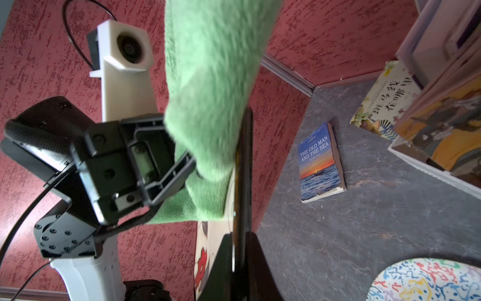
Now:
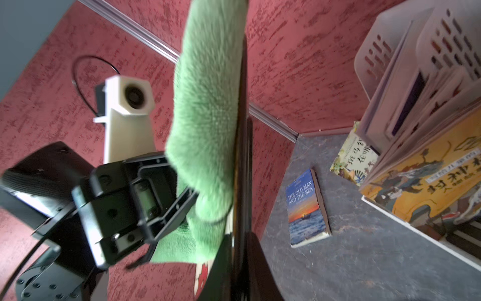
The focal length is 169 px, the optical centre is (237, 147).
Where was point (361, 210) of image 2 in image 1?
[383, 163]
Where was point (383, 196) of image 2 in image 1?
[425, 137]
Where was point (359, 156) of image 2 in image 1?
[387, 103]
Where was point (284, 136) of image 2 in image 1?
[299, 89]
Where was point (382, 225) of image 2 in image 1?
[408, 178]
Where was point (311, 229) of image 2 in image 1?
[324, 184]
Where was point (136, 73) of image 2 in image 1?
[128, 19]
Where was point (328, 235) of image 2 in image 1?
[342, 190]
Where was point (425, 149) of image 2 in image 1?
out of view
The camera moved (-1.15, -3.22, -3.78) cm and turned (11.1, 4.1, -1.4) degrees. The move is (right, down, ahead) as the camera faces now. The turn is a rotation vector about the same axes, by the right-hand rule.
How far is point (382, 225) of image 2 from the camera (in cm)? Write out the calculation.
Same point in image 1: (408, 178)
Lens distortion: small, but non-square pixels can throw off triangulation
Estimated depth ≈ 37.9 cm
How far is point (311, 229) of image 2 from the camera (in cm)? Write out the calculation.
Same point in image 1: (324, 184)
Lens distortion: small, but non-square pixels can throw off triangulation
Estimated depth ≈ 51.0 cm
